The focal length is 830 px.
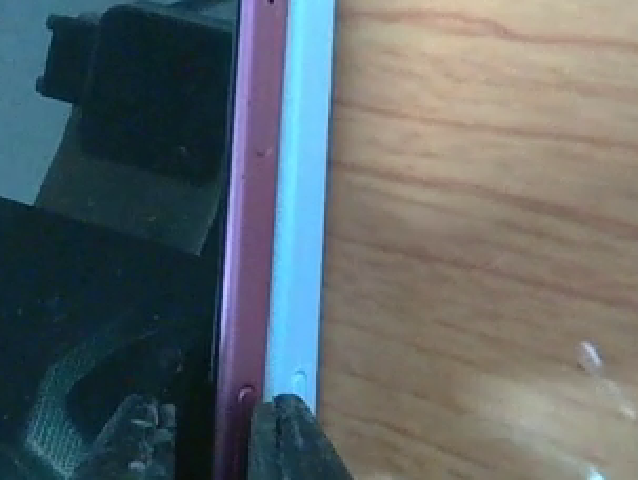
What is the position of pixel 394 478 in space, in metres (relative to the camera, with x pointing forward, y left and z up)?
(0.106, -0.009, -0.029)

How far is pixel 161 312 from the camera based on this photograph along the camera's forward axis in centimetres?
10.0

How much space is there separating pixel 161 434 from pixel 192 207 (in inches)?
1.08

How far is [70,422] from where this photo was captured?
11.0 cm

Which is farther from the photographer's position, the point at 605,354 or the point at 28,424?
the point at 28,424

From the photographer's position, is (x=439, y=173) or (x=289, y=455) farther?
(x=439, y=173)

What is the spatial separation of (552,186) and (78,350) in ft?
0.21

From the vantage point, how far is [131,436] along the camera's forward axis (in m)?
0.08

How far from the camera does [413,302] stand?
10.4 centimetres

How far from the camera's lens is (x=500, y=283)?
9.8cm

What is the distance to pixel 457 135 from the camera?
100 millimetres

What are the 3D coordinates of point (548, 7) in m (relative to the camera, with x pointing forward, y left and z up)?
(0.094, -0.026, 0.026)

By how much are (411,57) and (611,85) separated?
0.02 metres

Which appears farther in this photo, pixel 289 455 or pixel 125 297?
pixel 125 297

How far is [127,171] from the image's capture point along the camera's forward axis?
104 millimetres

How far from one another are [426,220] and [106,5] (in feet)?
0.17

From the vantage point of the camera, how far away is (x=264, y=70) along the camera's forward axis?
0.311 feet

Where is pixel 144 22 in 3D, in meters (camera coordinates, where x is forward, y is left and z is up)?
(0.103, 0.023, 0.028)

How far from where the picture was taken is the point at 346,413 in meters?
0.11

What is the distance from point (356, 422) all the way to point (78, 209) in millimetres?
46

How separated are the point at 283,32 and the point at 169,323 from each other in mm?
37
